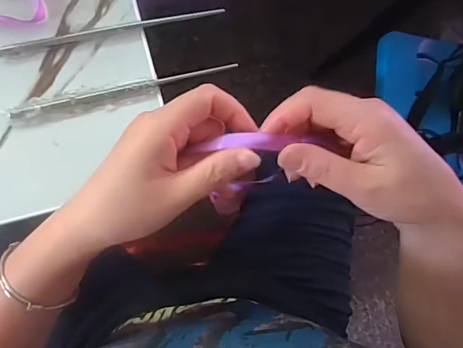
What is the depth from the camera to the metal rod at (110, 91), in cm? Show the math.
Edge pixels: (7, 113), (237, 67)
Physical size parallel to the image plane ≈ 18.8 cm
Size in pixels = sqrt((237 - 7)^2 + (113 - 67)^2) = 235 px
Focal length ≈ 390 px
Distance from the camera = focal length * physical size / size in pixels = 390 * 18.8 / 235 = 31.2 cm
